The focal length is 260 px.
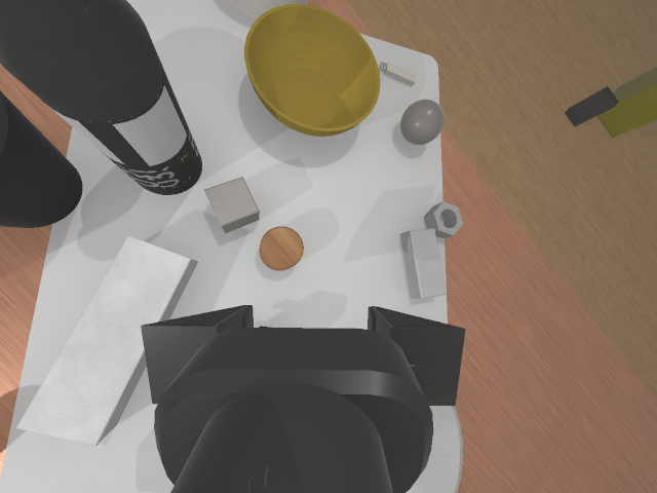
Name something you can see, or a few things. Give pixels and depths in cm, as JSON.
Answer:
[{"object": "nut", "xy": [449, 217], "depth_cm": 27.9}, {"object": "bottle", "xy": [103, 84], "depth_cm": 10.2}, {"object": "cube", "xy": [233, 204], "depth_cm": 19.6}, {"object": "block", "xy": [108, 345], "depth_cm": 16.7}, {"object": "cylinder", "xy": [280, 248], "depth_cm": 20.9}, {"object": "ball", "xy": [422, 121], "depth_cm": 24.9}]

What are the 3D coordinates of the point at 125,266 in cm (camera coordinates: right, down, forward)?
(-13.8, 1.4, 17.5)

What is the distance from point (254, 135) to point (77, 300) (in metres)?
0.189

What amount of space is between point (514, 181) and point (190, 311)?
1.815 metres

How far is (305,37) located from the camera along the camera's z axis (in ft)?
0.805

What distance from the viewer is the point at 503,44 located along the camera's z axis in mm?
1644

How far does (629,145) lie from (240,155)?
286.2 cm

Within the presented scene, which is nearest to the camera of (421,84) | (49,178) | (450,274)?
(49,178)

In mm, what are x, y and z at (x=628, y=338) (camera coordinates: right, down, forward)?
(1837, 562, 1578)

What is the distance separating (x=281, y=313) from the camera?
224 mm

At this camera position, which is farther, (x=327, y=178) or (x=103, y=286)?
(x=327, y=178)

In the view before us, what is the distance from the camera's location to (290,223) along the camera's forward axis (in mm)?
237

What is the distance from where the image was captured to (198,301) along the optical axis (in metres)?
0.208

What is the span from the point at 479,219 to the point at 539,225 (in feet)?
5.268

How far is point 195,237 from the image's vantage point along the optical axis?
0.702 ft

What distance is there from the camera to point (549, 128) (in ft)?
5.418

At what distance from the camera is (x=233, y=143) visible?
0.766 feet

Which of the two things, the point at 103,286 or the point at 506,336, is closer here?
the point at 103,286
